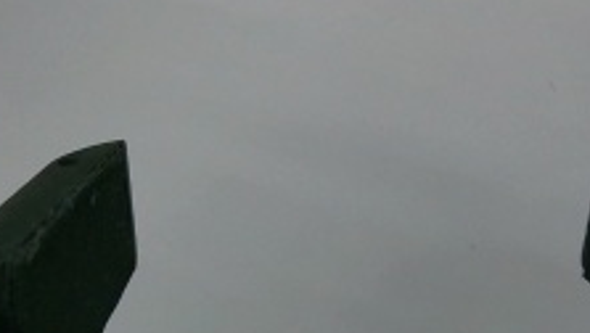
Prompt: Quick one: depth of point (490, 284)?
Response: about 17.5 centimetres

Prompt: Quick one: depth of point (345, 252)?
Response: about 18.0 centimetres

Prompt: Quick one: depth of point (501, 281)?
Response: about 17.6 centimetres

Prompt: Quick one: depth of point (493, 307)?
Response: about 17.0 centimetres

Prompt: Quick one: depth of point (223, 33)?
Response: about 24.5 centimetres

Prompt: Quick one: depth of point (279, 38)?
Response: about 24.4 centimetres

